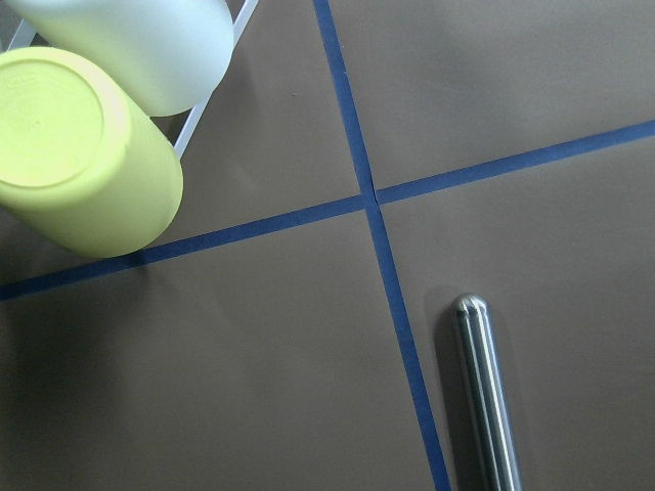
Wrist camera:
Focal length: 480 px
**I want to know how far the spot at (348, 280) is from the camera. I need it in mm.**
308 millimeters

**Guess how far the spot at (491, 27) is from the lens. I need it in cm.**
30.5 centimeters

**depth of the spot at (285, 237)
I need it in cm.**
31.0 centimeters

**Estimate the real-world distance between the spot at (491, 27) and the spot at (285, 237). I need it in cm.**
19.0 centimeters

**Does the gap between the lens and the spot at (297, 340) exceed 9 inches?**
yes

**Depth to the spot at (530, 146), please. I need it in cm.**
30.4 centimeters

